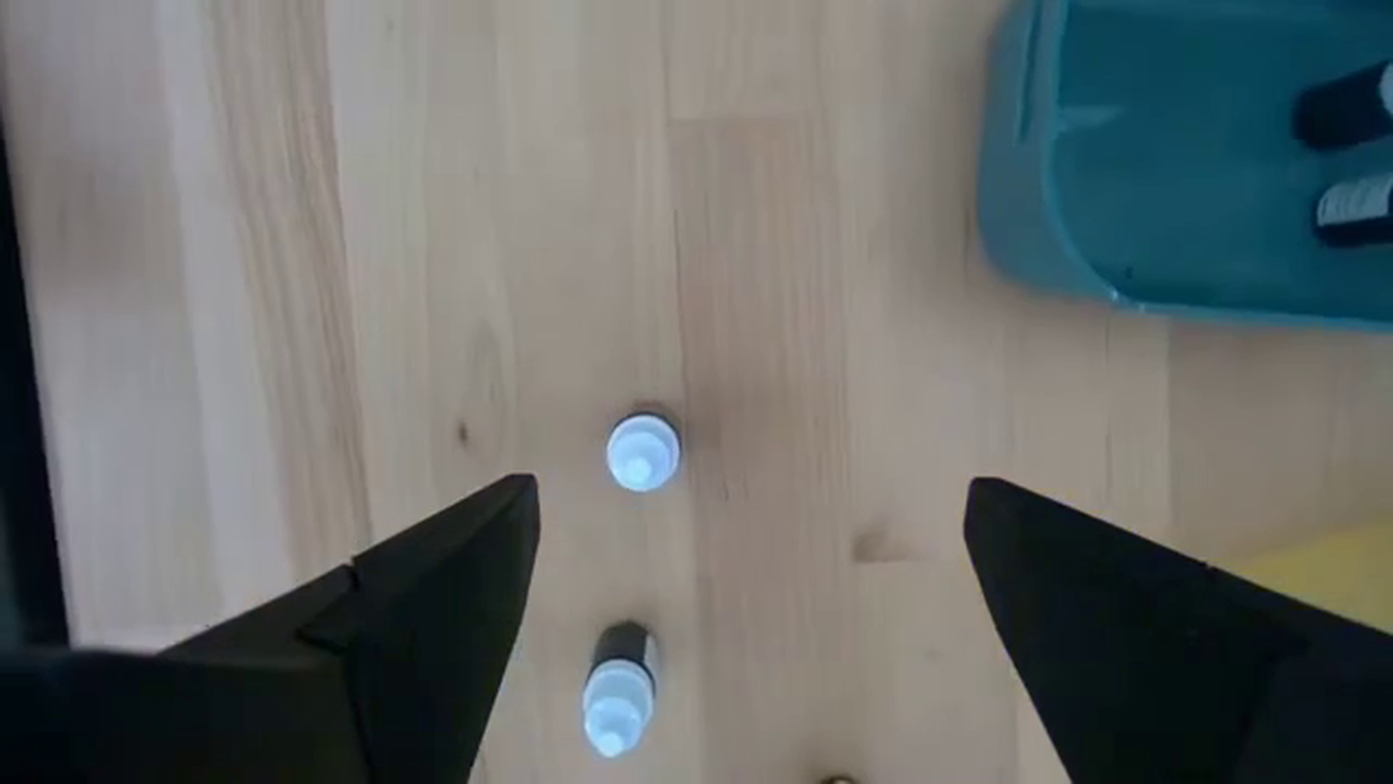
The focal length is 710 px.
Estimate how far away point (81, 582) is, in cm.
21.0
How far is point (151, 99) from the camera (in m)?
0.198
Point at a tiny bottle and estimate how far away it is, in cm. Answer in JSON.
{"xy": [1341, 118], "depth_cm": 18.3}
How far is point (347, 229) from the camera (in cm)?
20.1
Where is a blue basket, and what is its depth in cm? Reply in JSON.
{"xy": [1154, 186], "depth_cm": 19.8}
